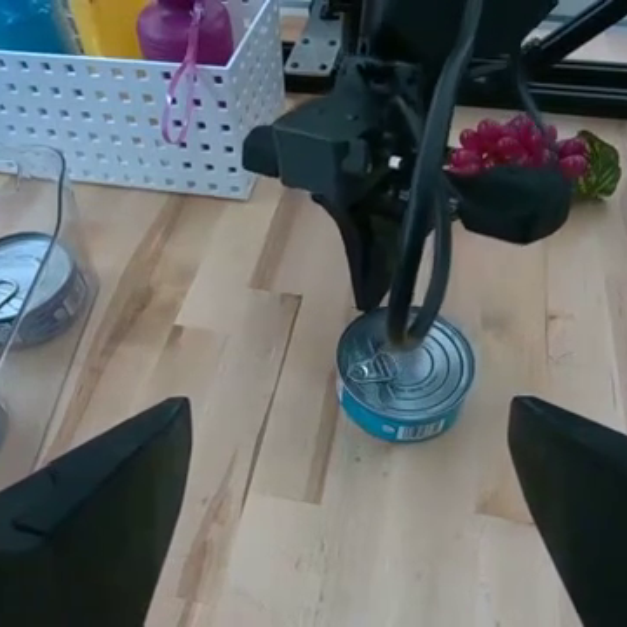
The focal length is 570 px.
- For the next grasp on the round metal can at <399, 385>, shift left or shift right?
- For the round metal can at <399, 385>, it's right.
- Forward gap along the gripper's pointing direction between gripper tips and the round metal can at <399, 385>?
- 8.2 inches forward.
